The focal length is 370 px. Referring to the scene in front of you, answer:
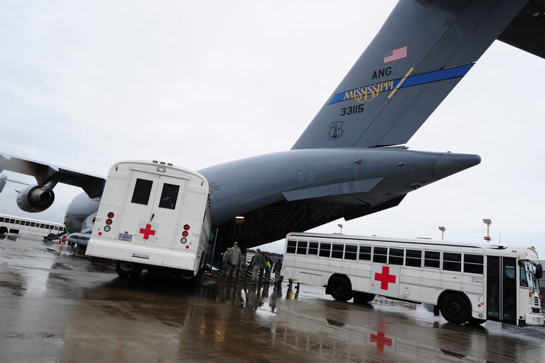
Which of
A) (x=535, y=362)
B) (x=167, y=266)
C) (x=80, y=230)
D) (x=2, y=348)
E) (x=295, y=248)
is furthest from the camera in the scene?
(x=80, y=230)

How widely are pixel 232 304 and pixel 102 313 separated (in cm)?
343

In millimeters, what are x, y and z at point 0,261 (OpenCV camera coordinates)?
(-8117, 2384, 10961)

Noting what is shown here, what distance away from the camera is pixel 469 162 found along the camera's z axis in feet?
35.4

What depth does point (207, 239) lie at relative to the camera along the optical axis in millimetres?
13766

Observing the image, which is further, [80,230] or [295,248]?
[80,230]

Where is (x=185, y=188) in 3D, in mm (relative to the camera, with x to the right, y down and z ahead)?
(-2084, 175, 8852)

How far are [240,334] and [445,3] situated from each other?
11842 mm

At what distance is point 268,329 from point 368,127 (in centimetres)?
921

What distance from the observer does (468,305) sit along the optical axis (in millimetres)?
11078

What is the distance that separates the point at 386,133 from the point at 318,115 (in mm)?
3574

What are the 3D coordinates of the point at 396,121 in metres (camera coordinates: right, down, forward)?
(4.26, -2.06, 12.59)

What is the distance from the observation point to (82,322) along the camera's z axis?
4.87 meters

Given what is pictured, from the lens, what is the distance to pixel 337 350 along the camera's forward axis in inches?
200

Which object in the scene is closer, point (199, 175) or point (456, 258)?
point (199, 175)

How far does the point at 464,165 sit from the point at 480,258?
2.92 metres

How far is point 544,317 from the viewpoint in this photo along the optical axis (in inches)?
422

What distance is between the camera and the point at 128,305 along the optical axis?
6.55 meters

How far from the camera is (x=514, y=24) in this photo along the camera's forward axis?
40.8 ft

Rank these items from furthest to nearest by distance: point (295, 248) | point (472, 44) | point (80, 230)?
point (80, 230), point (295, 248), point (472, 44)

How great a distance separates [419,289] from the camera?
12031 mm

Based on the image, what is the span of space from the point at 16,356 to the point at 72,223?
27.0 m

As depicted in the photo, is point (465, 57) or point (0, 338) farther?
point (465, 57)
